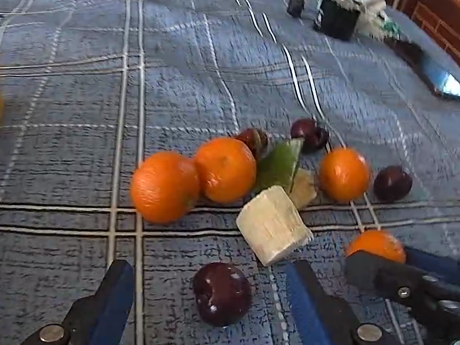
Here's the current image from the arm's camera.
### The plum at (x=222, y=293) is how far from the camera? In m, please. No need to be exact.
0.14 metres

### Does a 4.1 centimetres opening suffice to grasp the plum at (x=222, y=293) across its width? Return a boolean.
true

